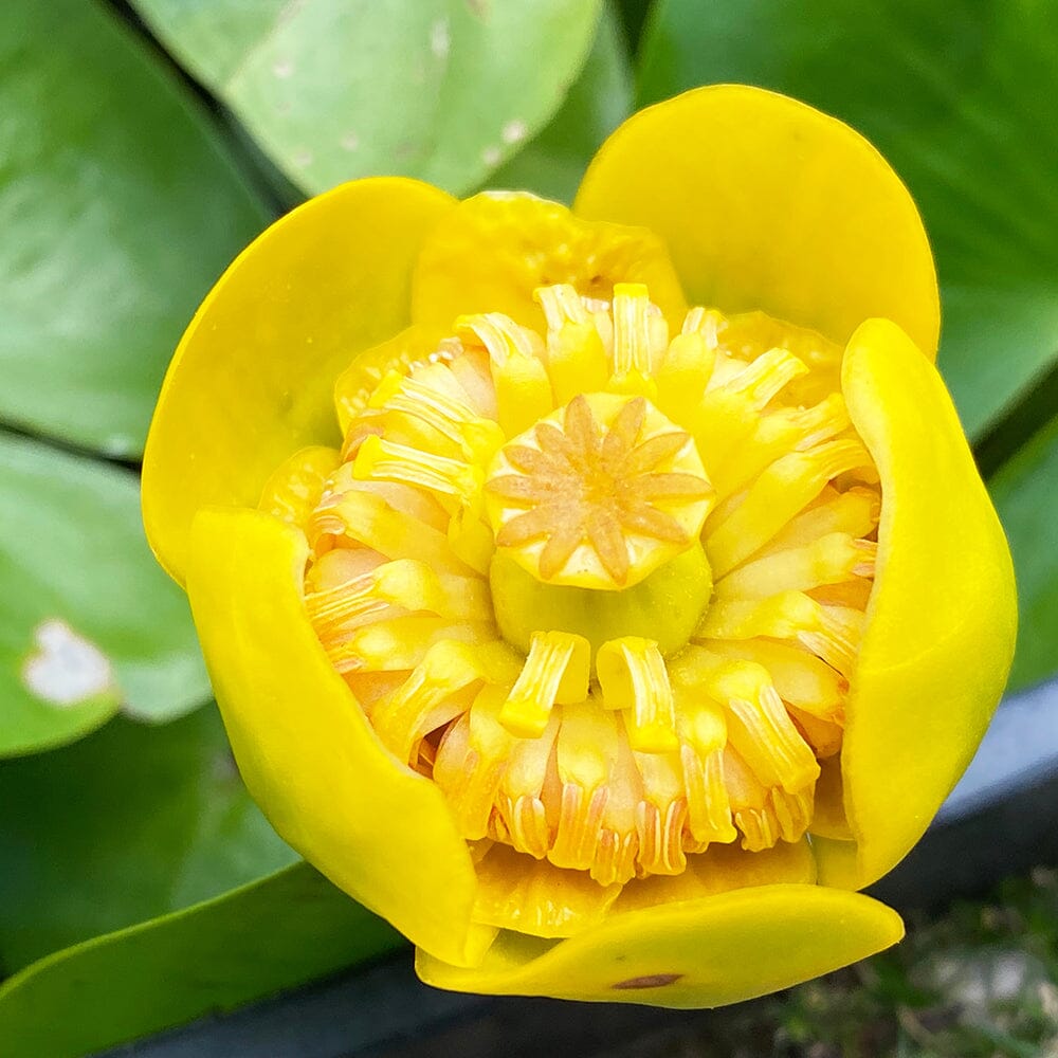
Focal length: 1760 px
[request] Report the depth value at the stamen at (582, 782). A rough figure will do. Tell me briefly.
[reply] I'd say 8 cm.
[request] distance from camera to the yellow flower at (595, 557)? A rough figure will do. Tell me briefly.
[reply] 8 cm, roughly.
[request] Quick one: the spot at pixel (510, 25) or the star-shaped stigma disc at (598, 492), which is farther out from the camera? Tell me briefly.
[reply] The more distant is the spot at pixel (510, 25).
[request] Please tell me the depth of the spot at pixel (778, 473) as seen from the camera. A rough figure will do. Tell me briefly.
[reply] Maybe 8 cm.
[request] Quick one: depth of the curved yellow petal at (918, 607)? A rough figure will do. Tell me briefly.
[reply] The camera is 7 cm from the curved yellow petal at (918, 607).
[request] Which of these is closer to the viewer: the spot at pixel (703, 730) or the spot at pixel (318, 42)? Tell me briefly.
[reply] It's the spot at pixel (703, 730).
